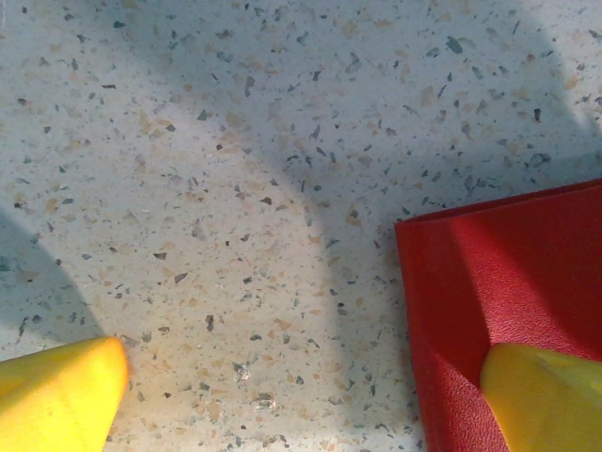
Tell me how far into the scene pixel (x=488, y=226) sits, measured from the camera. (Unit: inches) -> 3.4 in.
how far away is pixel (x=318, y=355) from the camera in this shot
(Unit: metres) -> 0.100 m.
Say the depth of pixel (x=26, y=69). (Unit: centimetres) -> 8.9 cm.
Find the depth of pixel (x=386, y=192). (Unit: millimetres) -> 97 mm.
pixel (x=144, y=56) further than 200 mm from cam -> No.
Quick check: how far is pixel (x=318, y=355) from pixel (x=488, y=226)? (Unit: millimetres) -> 55 mm.
